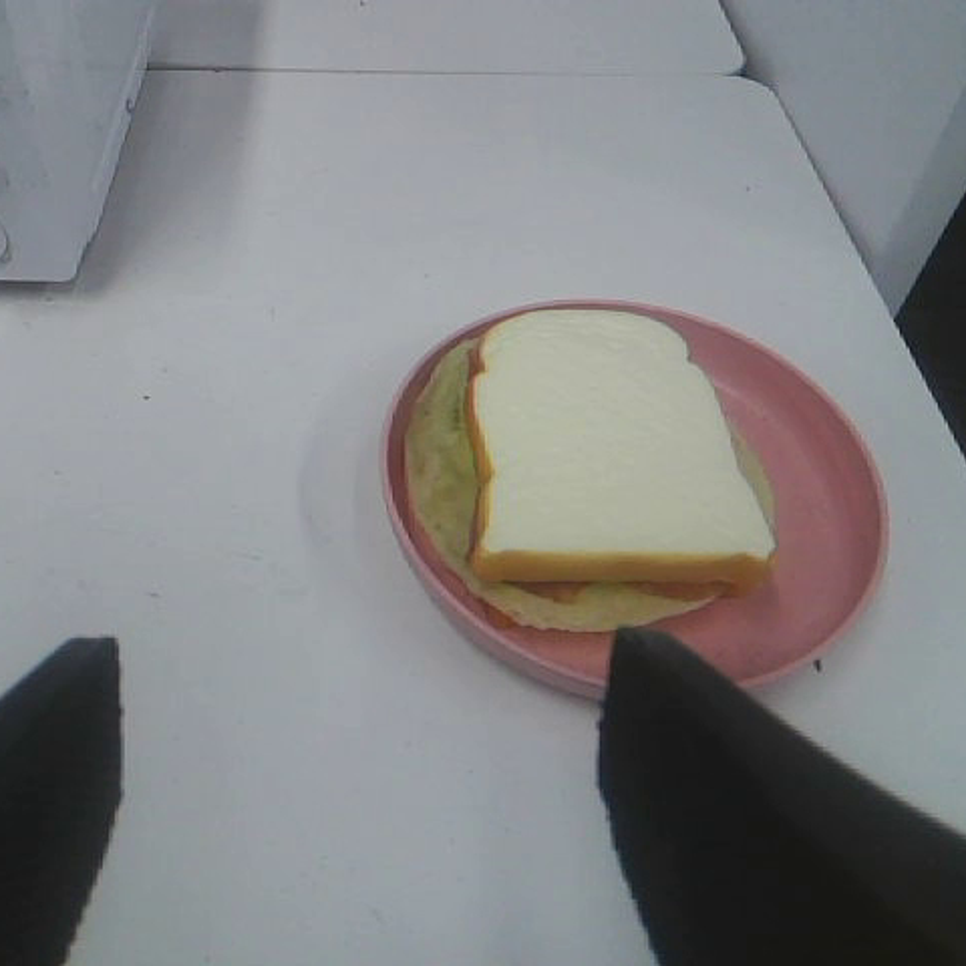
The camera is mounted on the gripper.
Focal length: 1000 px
> distance gripper fingertips→the sandwich @ (612,453)?
(1) 0.20 meters
(2) 0.30 meters
2
> How far does the plate @ (814,473) sit to either side of the jaws?
(1) left: 0.21 meters
(2) right: 0.21 meters
2
> Estimate the distance between the camera and the plate @ (814,473).
(1) 0.76 meters
(2) 0.26 meters
(3) 0.45 meters
3
